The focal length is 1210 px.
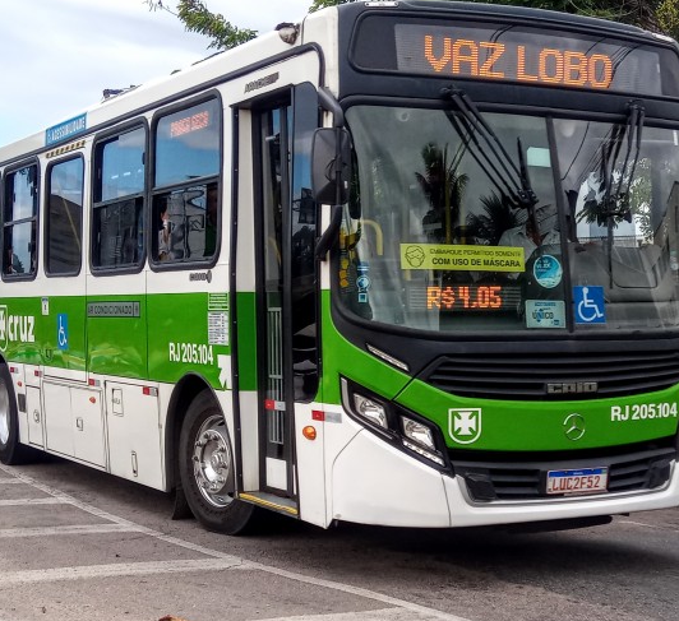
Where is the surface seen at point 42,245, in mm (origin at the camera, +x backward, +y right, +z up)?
(-12047, -2965, 651)

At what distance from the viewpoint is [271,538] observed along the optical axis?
8710 millimetres

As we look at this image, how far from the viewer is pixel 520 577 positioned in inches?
298

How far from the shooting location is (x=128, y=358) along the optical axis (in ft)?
32.9

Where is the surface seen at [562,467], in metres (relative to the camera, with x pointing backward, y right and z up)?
(-7.25, 1.33, -0.94)

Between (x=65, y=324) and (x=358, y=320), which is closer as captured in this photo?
(x=358, y=320)

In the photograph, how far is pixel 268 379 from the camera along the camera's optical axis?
319 inches

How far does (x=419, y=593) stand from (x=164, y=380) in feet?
10.3

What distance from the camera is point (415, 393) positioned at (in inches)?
274

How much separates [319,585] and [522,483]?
136 cm

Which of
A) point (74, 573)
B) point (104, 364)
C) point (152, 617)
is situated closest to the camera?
point (152, 617)

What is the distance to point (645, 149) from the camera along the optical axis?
783 centimetres

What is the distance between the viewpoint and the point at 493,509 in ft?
23.1

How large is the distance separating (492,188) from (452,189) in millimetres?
254

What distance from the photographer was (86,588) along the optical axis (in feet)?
23.4

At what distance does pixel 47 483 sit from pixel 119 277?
2.79 metres

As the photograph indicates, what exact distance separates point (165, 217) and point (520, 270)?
3.32 meters

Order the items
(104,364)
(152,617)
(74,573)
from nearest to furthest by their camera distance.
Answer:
1. (152,617)
2. (74,573)
3. (104,364)

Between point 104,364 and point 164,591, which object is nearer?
point 164,591

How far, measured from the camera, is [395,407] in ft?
22.9

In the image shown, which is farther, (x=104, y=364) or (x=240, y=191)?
(x=104, y=364)

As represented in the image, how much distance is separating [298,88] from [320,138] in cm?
83

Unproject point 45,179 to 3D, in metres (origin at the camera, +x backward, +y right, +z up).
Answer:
(-12.07, -2.95, 1.32)
